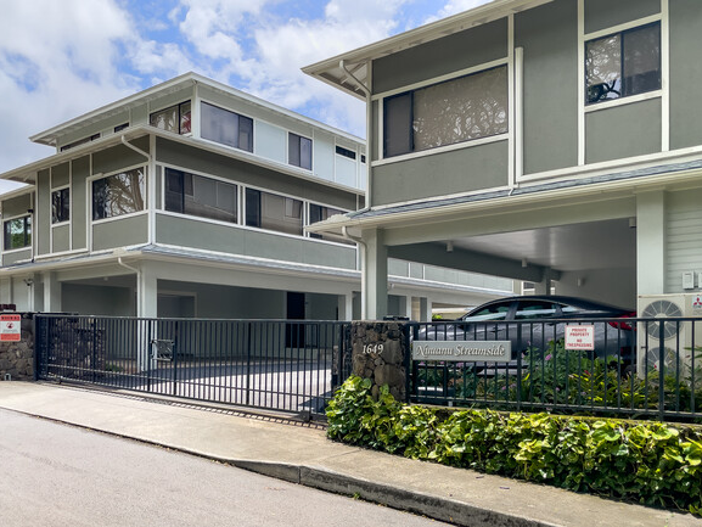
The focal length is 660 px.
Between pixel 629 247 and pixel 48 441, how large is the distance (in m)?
12.0

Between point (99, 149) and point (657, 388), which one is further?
point (99, 149)

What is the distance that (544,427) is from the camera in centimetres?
653

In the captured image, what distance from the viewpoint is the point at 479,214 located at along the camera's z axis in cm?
1131

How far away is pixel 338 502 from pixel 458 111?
26.0 feet

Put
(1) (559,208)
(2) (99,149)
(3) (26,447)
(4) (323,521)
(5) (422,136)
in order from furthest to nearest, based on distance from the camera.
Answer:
(2) (99,149), (5) (422,136), (1) (559,208), (3) (26,447), (4) (323,521)

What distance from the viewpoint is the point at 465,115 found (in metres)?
12.0

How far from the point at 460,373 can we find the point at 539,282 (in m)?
11.4

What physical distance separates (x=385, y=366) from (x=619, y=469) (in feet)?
10.8

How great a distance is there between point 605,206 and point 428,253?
15.0 ft

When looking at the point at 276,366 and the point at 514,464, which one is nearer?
the point at 514,464

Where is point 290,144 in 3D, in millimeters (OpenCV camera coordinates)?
(-2248, -4413, 24341)

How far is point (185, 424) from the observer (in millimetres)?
9795

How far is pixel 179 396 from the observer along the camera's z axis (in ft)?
39.5

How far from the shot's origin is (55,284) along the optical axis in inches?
832

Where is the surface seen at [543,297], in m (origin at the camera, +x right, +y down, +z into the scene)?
(3.36, 0.60, 11.43)

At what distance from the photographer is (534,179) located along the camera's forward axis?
10.8m

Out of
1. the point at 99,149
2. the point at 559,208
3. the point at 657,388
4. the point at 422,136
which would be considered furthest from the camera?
the point at 99,149

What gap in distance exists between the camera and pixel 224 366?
11.3 metres

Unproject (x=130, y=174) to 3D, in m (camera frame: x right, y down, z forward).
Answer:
(-6.15, -2.48, 18.46)

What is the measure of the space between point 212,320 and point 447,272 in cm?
1815

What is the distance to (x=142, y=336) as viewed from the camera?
42.8 feet

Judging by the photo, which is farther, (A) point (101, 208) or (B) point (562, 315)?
(A) point (101, 208)
